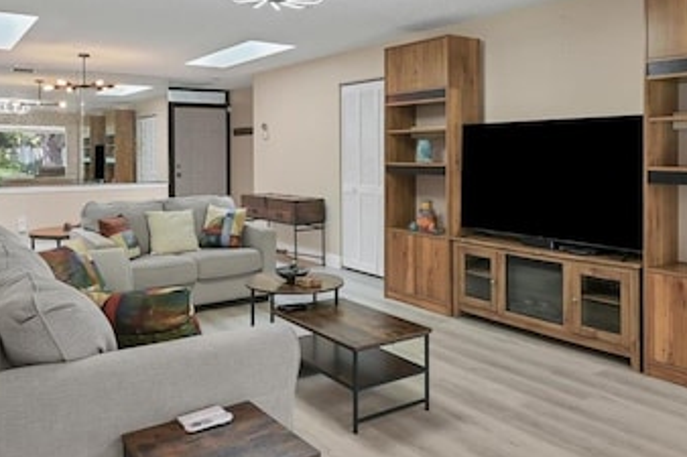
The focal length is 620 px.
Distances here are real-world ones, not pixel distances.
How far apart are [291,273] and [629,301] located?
7.02 ft

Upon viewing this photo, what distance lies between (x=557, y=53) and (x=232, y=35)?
2.91m

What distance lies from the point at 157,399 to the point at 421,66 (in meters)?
3.99

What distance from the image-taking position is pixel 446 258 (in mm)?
5083

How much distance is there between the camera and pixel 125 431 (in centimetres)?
187

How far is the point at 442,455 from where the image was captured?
2842 mm

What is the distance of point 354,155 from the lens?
6739mm

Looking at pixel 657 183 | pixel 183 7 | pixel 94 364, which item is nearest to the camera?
pixel 94 364

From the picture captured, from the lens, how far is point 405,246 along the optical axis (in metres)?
5.45

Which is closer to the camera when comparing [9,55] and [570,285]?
[570,285]

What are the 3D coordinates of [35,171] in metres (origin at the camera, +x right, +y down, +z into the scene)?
(-4.12, -0.77, 8.04)

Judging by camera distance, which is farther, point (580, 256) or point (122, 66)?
point (122, 66)

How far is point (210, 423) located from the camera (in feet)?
6.16

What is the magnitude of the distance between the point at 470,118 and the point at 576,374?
87.8 inches

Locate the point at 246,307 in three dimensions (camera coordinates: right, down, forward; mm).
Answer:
(-818, 652, 5223)

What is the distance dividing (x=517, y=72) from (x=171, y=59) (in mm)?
4056

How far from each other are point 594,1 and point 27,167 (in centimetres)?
703

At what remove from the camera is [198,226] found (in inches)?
220

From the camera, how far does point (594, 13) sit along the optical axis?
437cm

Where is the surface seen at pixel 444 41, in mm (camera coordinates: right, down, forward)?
(810, -1525, 4954)

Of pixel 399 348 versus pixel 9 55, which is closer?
pixel 399 348

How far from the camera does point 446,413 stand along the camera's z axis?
327cm

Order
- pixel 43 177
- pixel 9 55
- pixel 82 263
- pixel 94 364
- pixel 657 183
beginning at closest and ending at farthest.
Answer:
pixel 94 364 → pixel 82 263 → pixel 657 183 → pixel 9 55 → pixel 43 177
